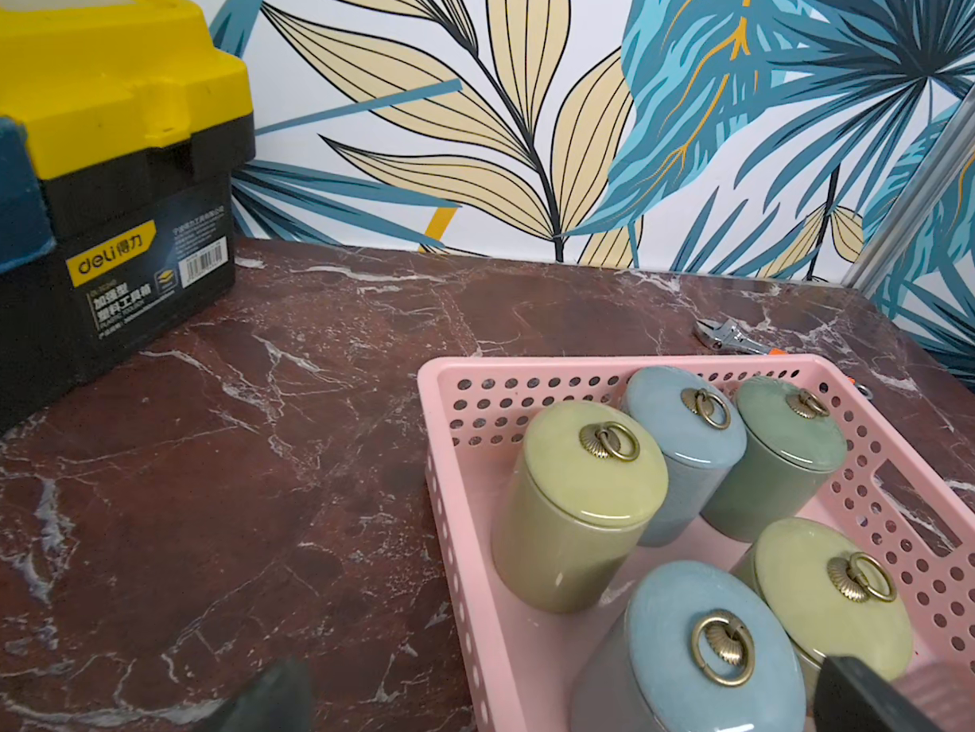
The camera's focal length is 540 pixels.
[request] Scanning this photo from bottom to top, which of the light blue tea canister @ (686, 715) or the yellow-green canister @ (586, 493) do you reach last?
[reply] the yellow-green canister
[request] Measuring distance in pixels from the image's bottom edge, which of the light blue tea canister @ (686, 715) or the yellow-green canister @ (586, 493) is closer?
[reply] the light blue tea canister
